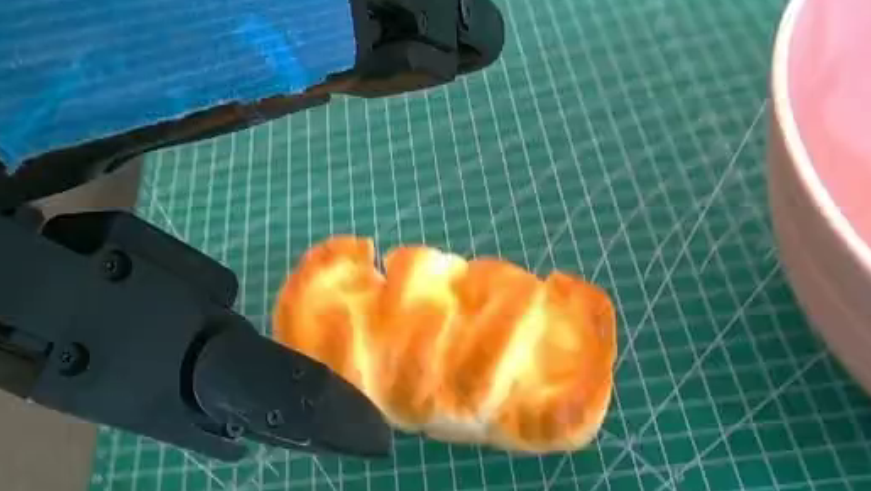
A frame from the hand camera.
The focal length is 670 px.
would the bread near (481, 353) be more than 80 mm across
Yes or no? No
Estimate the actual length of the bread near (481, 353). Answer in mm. 108 mm
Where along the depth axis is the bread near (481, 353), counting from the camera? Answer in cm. 19.7 cm
